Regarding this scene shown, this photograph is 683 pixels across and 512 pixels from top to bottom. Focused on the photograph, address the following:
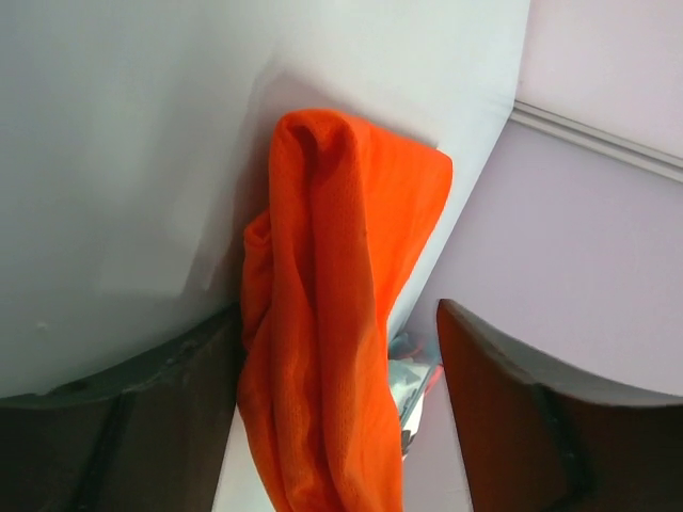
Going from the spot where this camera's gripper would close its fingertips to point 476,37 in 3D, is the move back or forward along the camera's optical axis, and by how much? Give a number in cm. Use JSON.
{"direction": "forward", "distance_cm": 11.7}

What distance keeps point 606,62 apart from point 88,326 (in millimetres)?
549

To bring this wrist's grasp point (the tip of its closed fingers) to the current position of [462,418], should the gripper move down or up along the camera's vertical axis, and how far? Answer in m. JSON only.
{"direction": "down", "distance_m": 0.030}

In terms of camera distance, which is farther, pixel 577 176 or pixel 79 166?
pixel 577 176

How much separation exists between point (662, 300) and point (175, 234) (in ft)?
2.593

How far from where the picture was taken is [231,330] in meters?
0.127

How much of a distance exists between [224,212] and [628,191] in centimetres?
74.8

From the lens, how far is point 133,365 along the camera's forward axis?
0.287 feet

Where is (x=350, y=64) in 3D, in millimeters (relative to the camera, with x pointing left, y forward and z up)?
(-2, 138, 62)

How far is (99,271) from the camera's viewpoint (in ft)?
0.282

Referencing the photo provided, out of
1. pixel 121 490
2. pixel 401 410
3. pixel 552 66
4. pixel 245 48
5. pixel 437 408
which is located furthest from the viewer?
pixel 437 408

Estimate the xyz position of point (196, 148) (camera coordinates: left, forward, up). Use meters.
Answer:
(0.033, 0.094, 0.023)

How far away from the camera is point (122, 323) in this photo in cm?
9.9

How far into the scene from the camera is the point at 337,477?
11.6 centimetres

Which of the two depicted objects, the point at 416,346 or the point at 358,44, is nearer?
the point at 358,44

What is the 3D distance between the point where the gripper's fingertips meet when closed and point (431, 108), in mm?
154

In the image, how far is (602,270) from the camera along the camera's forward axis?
2.262ft

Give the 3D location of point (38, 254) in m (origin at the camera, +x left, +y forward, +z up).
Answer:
(0.054, 0.072, 0.000)

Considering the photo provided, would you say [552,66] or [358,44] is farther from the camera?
[552,66]

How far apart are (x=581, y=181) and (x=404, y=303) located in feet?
1.206

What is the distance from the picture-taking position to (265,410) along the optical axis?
119 mm

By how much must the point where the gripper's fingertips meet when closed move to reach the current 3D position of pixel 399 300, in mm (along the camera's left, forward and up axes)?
(-74, 402, -45)

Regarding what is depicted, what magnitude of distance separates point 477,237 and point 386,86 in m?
0.625

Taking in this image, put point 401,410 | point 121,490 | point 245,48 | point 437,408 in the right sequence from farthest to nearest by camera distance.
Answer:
point 437,408 → point 401,410 → point 245,48 → point 121,490

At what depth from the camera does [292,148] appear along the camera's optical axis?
107 millimetres

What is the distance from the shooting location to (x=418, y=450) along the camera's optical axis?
81.4 cm
